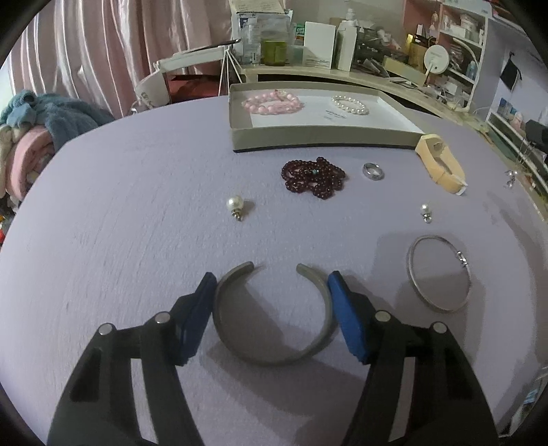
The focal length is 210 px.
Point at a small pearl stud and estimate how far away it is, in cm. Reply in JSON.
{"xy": [235, 203], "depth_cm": 15.5}
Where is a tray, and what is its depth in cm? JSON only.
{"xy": [389, 124], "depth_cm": 27.7}
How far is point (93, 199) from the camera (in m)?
0.173
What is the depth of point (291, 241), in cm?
14.5
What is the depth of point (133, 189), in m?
0.180
